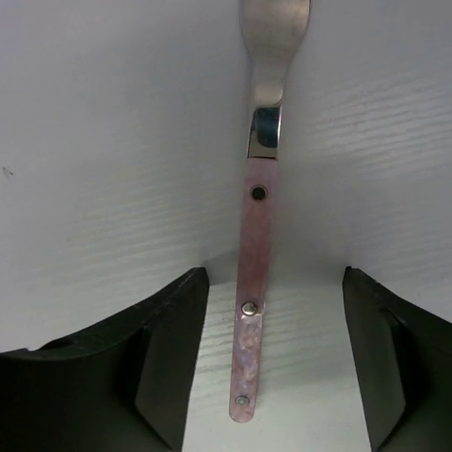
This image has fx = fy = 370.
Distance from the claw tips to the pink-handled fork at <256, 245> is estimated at 1.6 centimetres.
